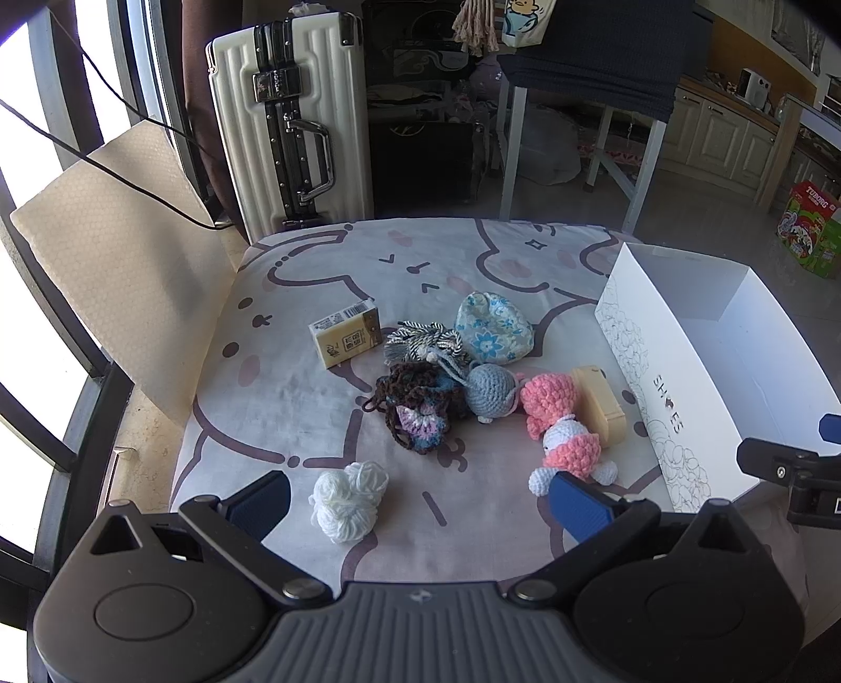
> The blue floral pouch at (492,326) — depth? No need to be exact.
I'd estimate 43 centimeters.
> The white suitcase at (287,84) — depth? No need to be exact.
I'd estimate 42 centimeters.
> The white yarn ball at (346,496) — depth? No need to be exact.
I'd estimate 30 centimeters.
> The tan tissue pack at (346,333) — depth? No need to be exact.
I'd estimate 41 centimeters.
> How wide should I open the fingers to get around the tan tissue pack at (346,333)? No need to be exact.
Probably around 7 centimeters.
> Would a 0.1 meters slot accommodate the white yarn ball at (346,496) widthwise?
yes
